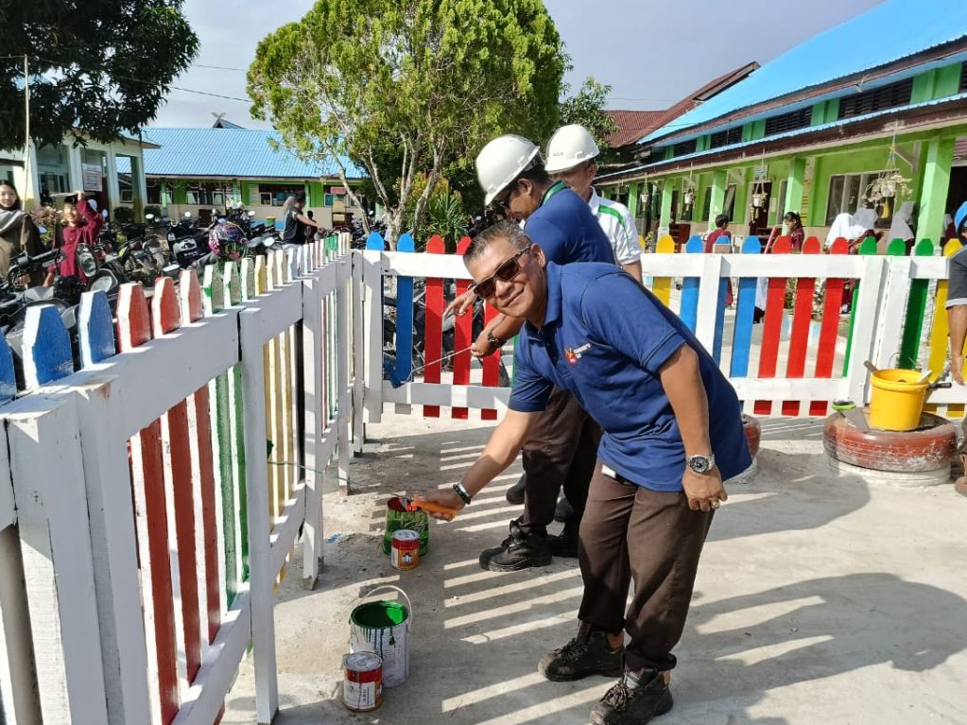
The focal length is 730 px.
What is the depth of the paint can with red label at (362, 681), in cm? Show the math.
Edge pixels: (362, 650), (362, 712)
True size ≈ 19.8 cm
Apparent size = 712 − 650 = 62 px
Depth = focal length × true size / apparent size = 730 × 19.8 / 62 = 233.1 cm
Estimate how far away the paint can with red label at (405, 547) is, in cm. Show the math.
Edge pixels: (405, 529), (405, 570)
True size ≈ 18.7 cm
Apparent size = 570 − 529 = 41 px
Depth = focal length × true size / apparent size = 730 × 18.7 / 41 = 333.0 cm
